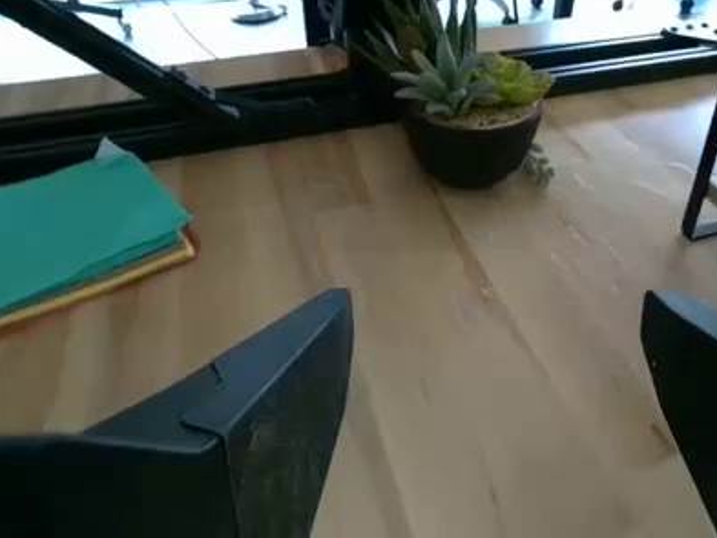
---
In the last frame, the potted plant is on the right.
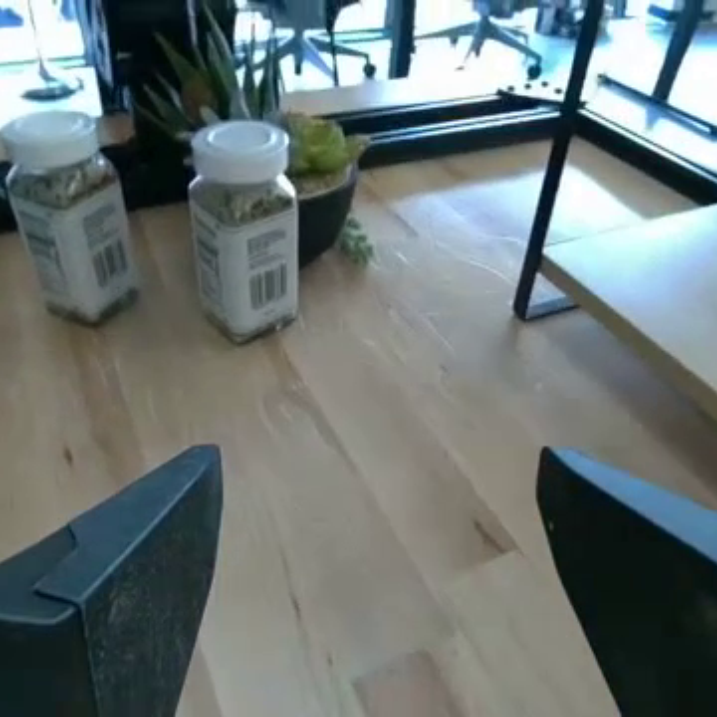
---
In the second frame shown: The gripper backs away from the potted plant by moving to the right.
